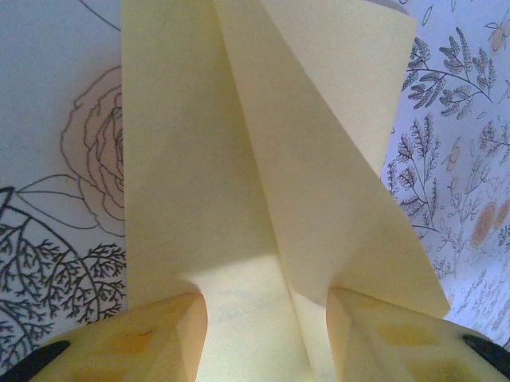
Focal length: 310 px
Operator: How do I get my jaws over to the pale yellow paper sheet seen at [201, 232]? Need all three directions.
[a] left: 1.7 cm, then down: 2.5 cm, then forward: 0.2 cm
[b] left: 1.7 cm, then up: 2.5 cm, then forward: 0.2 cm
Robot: [b] left: 1.7 cm, then up: 2.5 cm, then forward: 0.2 cm
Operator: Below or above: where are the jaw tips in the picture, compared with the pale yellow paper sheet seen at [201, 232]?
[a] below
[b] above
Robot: [a] below
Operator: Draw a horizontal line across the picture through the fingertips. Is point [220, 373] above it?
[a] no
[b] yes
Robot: [a] no
